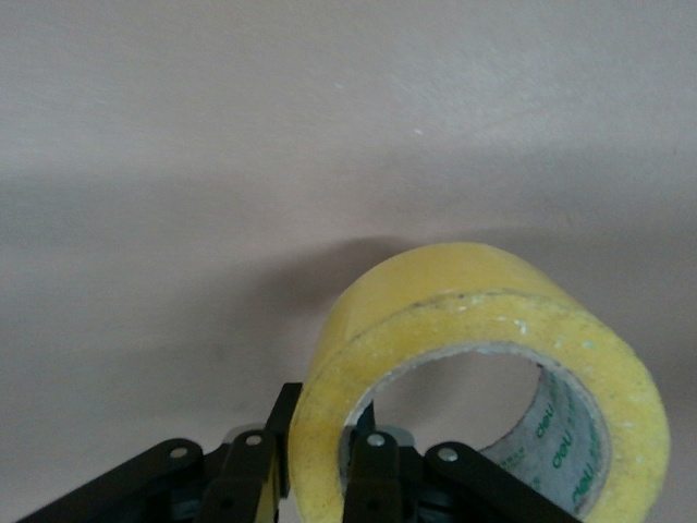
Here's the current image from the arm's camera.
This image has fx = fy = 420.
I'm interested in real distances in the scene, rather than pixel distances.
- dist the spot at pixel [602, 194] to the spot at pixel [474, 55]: 9.2 cm
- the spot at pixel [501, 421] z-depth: 23.8 cm
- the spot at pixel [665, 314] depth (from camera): 22.6 cm
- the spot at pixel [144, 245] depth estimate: 18.0 cm
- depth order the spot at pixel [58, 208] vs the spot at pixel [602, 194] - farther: The spot at pixel [602, 194]
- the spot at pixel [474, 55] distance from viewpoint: 17.8 cm
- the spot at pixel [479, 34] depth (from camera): 17.6 cm
